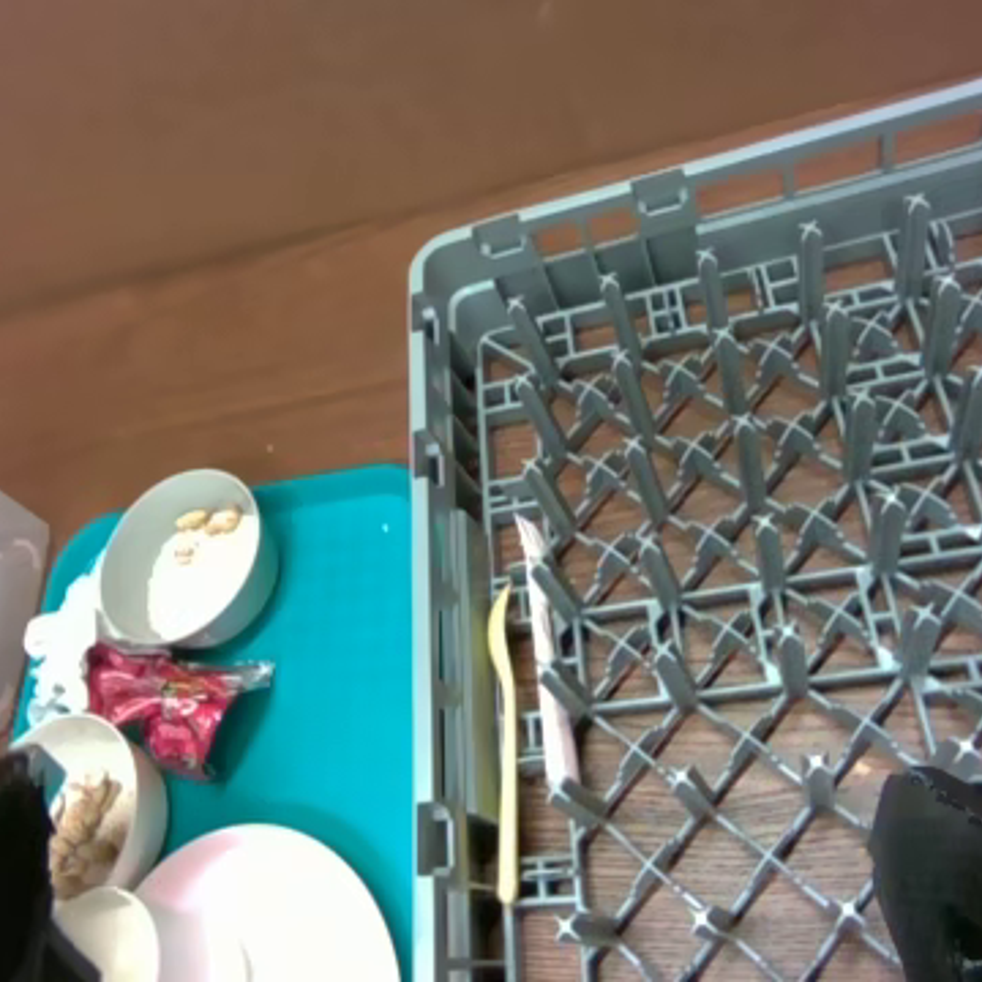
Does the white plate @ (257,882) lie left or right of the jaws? Left
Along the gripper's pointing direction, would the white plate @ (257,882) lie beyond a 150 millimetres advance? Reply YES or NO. YES
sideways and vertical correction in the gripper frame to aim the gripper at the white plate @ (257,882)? 110 millimetres left, 322 millimetres down
